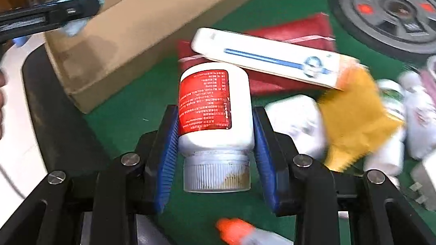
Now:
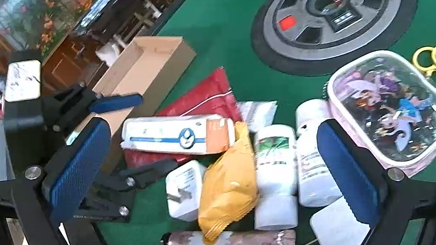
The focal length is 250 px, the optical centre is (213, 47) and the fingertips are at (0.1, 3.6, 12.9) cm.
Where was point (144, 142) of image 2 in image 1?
[248, 58]
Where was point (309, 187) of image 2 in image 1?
[422, 134]
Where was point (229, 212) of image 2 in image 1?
[368, 144]
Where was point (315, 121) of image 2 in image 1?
[419, 87]
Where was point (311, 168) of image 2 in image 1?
[426, 117]
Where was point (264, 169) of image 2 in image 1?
[388, 113]
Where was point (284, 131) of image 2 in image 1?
[397, 87]
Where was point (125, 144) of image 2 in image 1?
[212, 53]
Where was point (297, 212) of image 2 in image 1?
[403, 159]
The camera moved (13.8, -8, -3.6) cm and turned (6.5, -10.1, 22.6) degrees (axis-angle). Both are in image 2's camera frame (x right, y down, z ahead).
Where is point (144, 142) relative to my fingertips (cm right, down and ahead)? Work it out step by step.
In image 1: (248, 58)
Lens distortion: noticeable, but triangulation still works here
Without the rotation = (248, 58) rotated by (-6.5, 10.1, -22.6) degrees = (301, 63)
Parallax in x = 301 − 144 = 157 px
Pixels from centre = 301 − 213 = 88 px
Depth = (focal length × move right − pixels from centre × move ahead) / parallax = (250 × 13.8 − 88 × (-3.6)) / 157 = (3450 − (-316.8)) / 157 = 3766.8 / 157 = 24.0 cm
Right of the camera ≈ -7.1 cm
Down from the camera ≈ 9.8 cm
From the fingertips = (right, down, depth) − fingertips = (-7.1, 9.8, 24.0) − (0.1, 3.6, 12.9) = (-7.2, 6.2, 11.1) cm
Would closing now pinch that exact spot? no
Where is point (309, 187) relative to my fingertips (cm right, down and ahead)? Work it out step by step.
In image 1: (422, 134)
Lens distortion: too large to triangulate
Depth by eye ≈ 13.1 cm
Right of the camera ≈ 6.1 cm
Down from the camera ≈ 8.8 cm
From the fingertips = (right, down, depth) − fingertips = (6.1, 8.8, 13.1) − (0.1, 3.6, 12.9) = (6.0, 5.2, 0.2) cm
Would closing now pinch that exact spot? no
